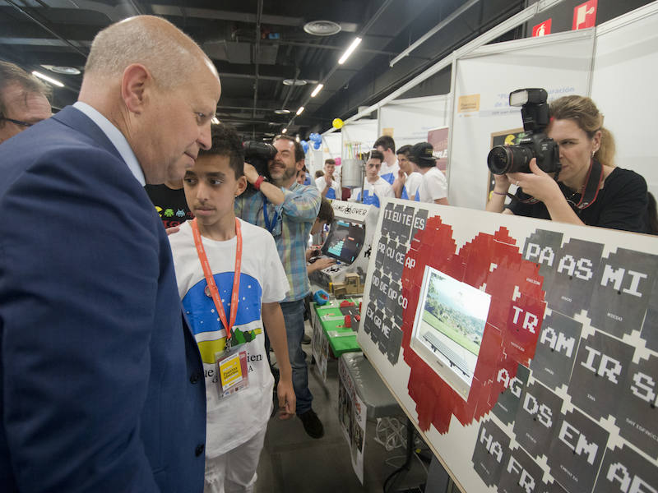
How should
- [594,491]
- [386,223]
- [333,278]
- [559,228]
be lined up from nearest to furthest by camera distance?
[594,491] → [559,228] → [386,223] → [333,278]

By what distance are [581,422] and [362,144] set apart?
24.5ft

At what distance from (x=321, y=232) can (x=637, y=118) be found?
2.71 metres

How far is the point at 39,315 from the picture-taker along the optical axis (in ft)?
1.36

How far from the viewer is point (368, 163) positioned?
4810 mm

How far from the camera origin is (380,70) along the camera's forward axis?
8999 mm

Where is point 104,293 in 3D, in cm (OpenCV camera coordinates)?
(-31, 7, 46)

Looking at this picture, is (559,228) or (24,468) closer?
(24,468)

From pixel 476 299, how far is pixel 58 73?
13.3 meters

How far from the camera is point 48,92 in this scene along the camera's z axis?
1.63 meters

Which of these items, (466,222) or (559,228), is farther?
(466,222)

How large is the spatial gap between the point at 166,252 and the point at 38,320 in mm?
253

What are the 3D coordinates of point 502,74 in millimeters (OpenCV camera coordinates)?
(1158, -1148, 2250)

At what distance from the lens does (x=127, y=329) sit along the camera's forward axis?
19.0 inches

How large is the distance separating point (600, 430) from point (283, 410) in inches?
48.0

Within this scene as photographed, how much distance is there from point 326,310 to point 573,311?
1.67 metres

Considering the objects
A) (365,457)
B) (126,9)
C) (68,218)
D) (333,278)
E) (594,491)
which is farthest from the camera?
(126,9)

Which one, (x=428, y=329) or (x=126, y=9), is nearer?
(x=428, y=329)

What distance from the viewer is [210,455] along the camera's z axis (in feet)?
3.76

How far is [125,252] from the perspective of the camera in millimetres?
488

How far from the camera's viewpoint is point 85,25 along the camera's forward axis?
662cm

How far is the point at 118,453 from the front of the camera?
505 millimetres

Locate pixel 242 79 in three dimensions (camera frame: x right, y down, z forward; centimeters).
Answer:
(-301, -580, 1157)
